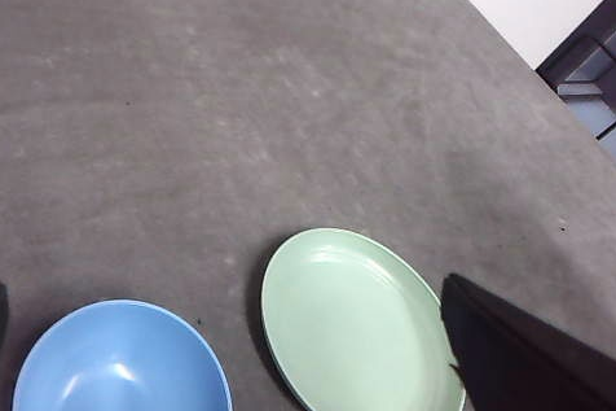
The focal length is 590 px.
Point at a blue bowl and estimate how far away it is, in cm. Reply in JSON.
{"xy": [122, 385], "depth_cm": 41.3}
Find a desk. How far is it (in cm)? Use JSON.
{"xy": [127, 100], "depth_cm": 61.2}
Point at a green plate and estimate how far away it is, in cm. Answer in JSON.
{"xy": [363, 339], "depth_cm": 52.2}
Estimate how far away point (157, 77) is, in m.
0.656
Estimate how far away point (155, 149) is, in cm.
58.2
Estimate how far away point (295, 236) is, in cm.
54.6
